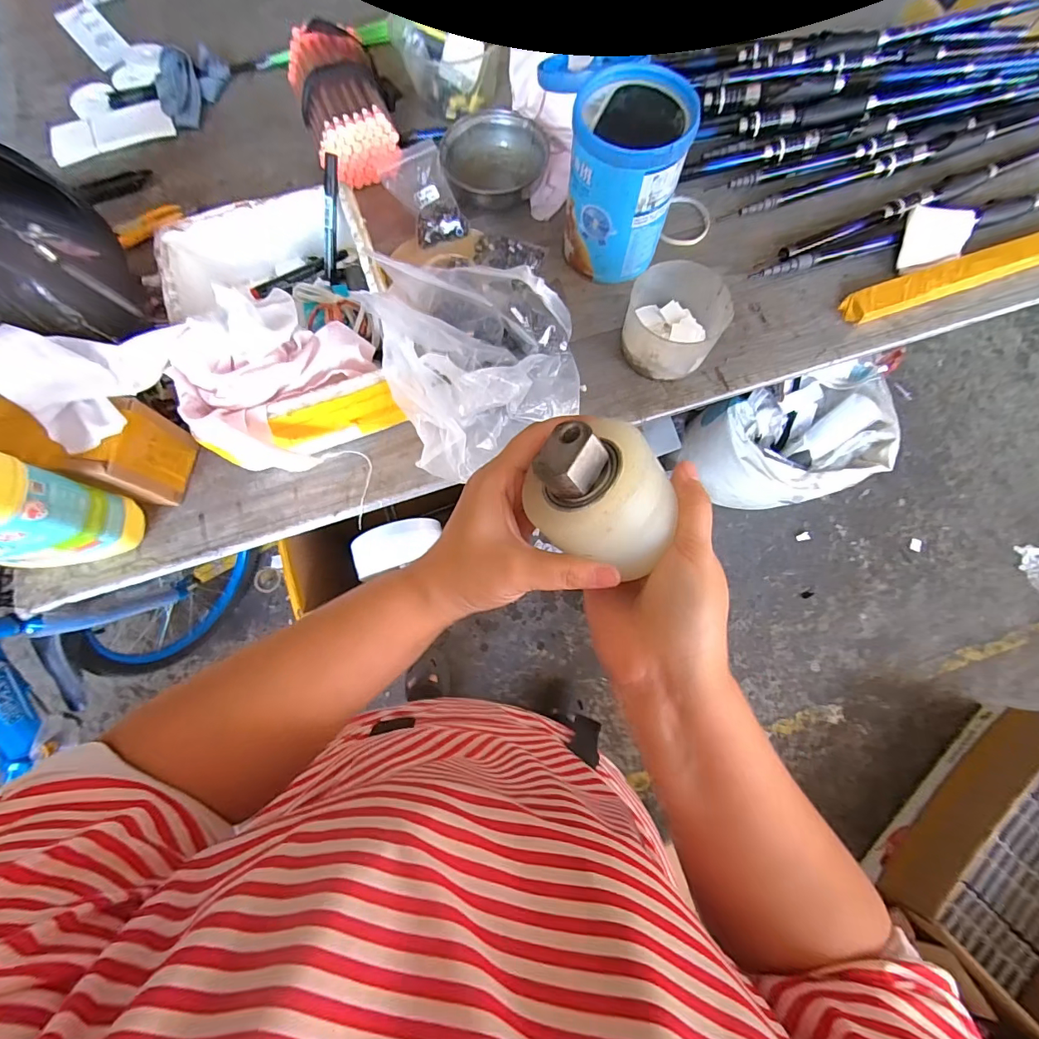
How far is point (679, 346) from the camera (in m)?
0.527
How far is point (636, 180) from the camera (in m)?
0.494
